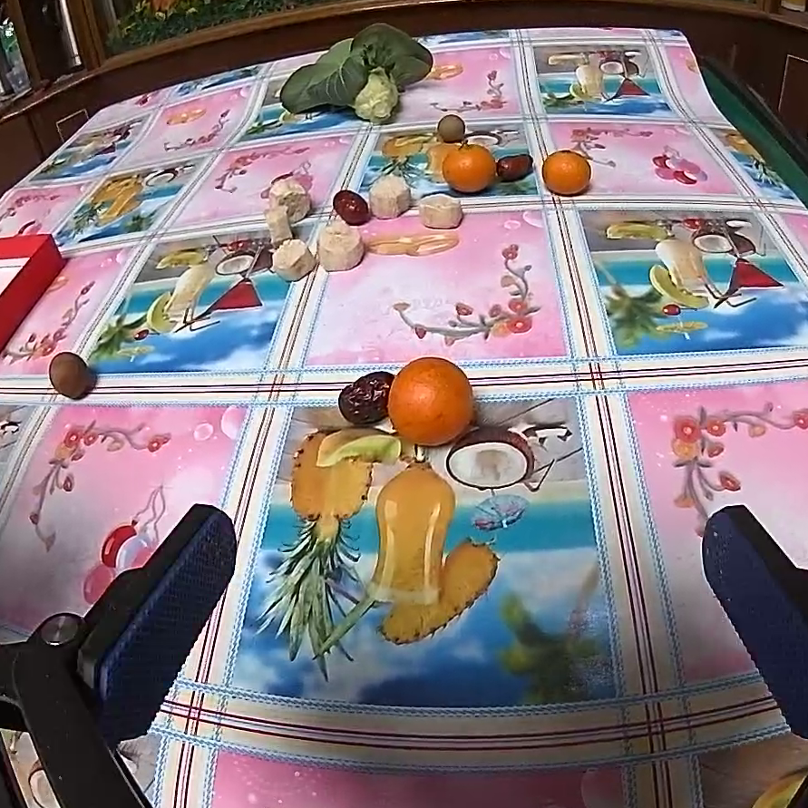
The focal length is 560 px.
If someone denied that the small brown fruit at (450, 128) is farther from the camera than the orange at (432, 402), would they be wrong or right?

wrong

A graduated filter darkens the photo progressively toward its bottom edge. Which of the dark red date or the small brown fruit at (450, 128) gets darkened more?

the dark red date

